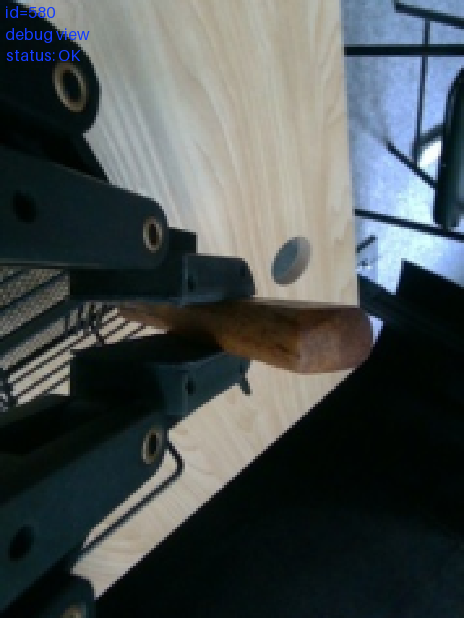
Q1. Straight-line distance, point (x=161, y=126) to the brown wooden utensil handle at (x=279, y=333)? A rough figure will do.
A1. 216 millimetres.

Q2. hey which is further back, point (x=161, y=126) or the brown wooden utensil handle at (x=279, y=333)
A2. Point (x=161, y=126).

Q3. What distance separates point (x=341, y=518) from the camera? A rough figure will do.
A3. 1210 millimetres.

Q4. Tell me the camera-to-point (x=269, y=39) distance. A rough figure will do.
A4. 267 millimetres.

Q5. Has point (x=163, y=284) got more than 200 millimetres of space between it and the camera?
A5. Nope.

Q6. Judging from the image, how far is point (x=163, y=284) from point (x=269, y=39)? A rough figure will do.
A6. 261 millimetres.

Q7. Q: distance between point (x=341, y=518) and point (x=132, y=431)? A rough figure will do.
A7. 1310 millimetres.

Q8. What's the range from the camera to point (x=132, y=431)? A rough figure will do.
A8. 69 millimetres.

